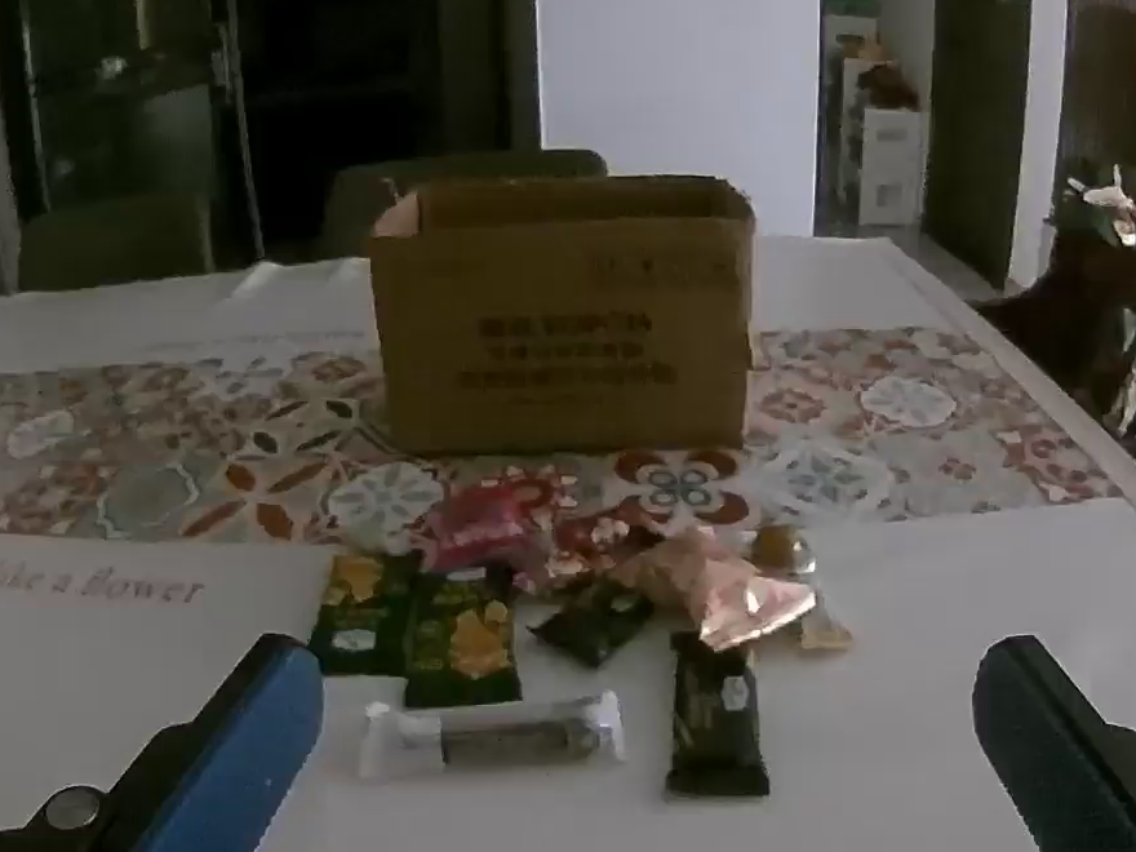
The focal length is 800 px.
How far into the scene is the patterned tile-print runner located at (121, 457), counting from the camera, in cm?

Looks like 51.5 cm.

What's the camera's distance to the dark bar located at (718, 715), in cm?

Maybe 31.1 cm.

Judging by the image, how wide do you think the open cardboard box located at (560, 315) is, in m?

Somewhere near 0.229 m.

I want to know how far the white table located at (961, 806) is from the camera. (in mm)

About 269 mm.

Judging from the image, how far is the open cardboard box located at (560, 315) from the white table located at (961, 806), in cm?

~34.0 cm

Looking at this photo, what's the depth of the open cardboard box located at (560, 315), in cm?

Close to 47.0 cm.

